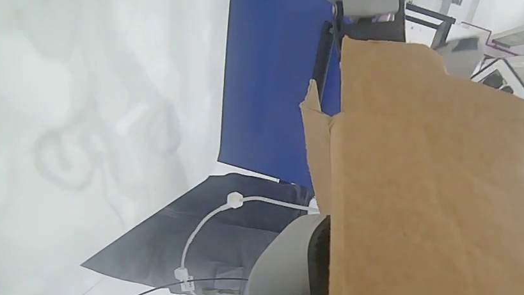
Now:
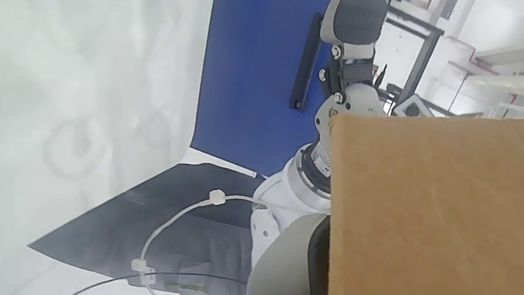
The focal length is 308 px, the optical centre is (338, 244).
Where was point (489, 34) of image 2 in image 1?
[504, 15]
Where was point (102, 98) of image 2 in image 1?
[138, 123]
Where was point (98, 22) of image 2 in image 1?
[130, 55]
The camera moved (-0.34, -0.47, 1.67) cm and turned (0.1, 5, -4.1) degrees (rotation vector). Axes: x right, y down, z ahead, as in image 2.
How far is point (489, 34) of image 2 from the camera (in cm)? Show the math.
In image 1: (504, 15)
Lens distortion: too large to triangulate
Depth ≈ 612.6 cm
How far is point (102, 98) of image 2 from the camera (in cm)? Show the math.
In image 1: (138, 123)
Lens distortion: too large to triangulate
Depth ≈ 26.7 cm
